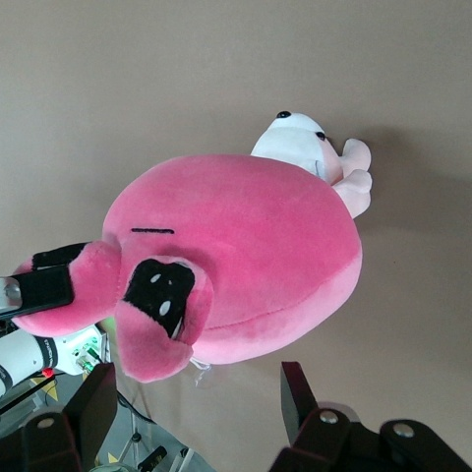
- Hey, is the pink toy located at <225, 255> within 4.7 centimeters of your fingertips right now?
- no
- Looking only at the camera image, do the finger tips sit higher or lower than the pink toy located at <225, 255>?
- lower
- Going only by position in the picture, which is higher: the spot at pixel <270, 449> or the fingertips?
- the fingertips
